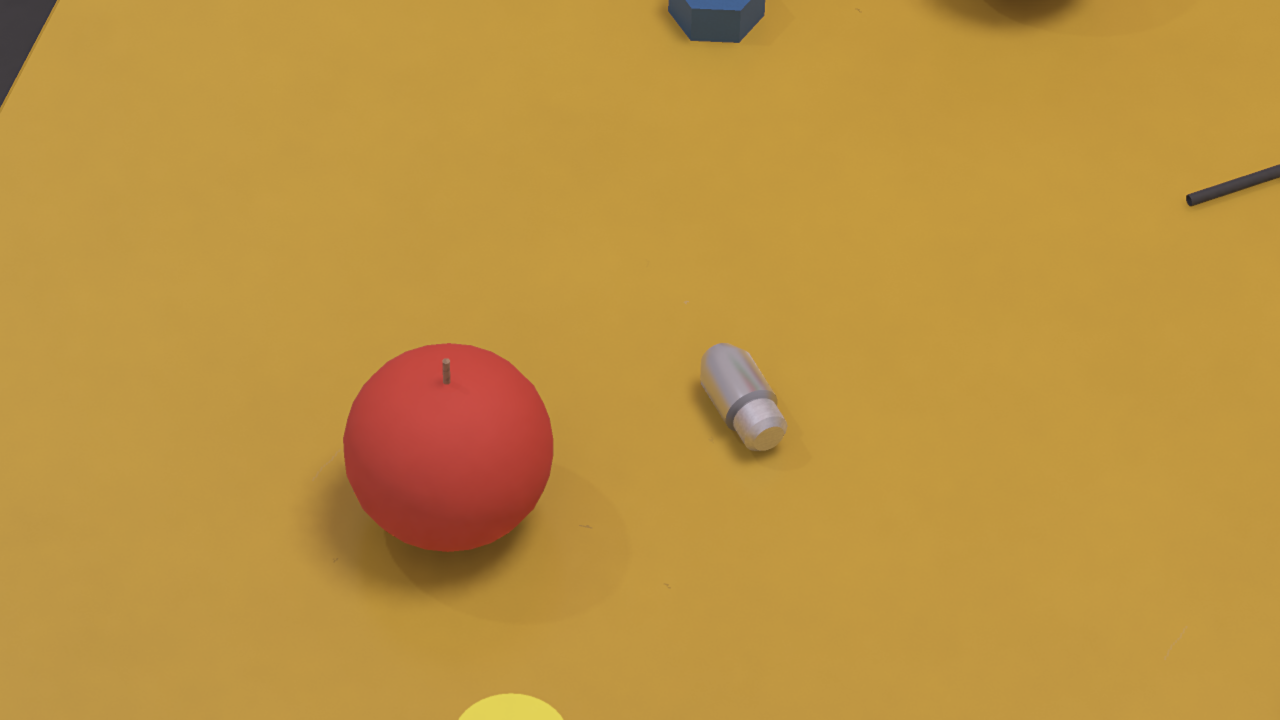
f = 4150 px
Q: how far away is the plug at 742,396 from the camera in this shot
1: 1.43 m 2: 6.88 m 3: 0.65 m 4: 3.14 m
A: 1
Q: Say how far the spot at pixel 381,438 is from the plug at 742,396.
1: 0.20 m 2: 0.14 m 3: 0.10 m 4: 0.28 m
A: 2
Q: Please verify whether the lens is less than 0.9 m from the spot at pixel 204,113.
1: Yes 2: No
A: 2
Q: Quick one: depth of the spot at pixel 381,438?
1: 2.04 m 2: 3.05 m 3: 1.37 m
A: 3
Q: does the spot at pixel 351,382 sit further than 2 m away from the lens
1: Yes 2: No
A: 2
